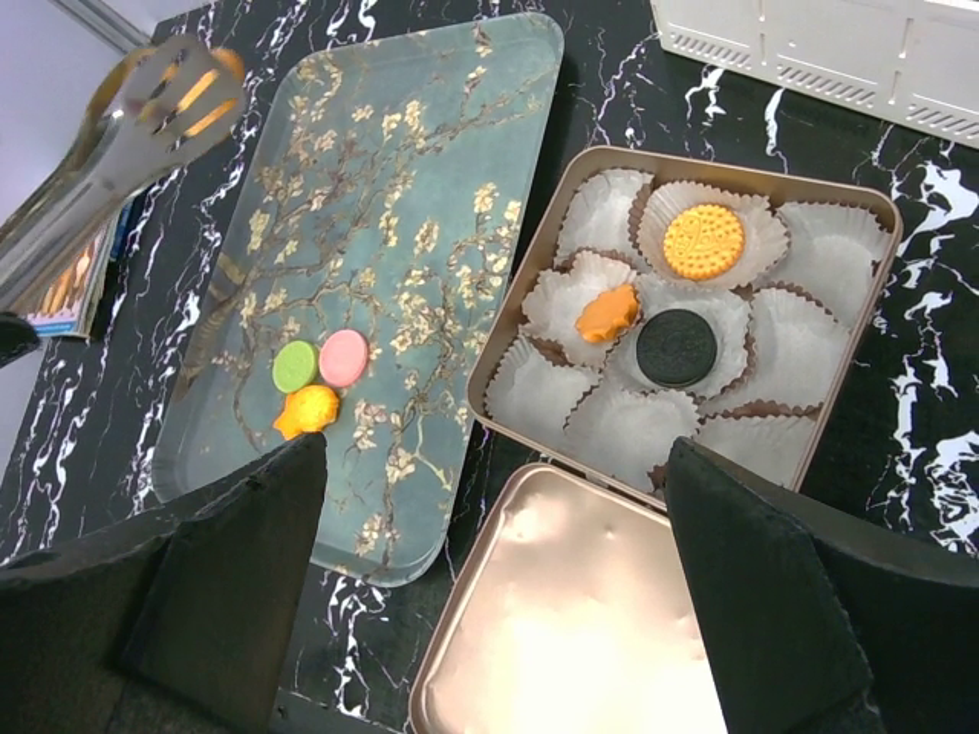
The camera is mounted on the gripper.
Q1. right or left: the green disc at [294, 367] position relative to gripper in the photo?
A1. left

Q2. With the orange cookie at [705, 237] as the fixed target, is the green disc at [294, 367] moved down or up in the image?
A2. up

Q3. Looking at this image, if the gripper moves 50 cm forward, will the fingertips travel beyond the green disc at [294, 367]?
A3. Yep

Q4. right or left: where does the green disc at [294, 367] have to go to get to the black disc at [678, 343]?
A4. right

Q5. So, is the orange cookie at [705, 237] currently right of my fingers?
A5. Yep

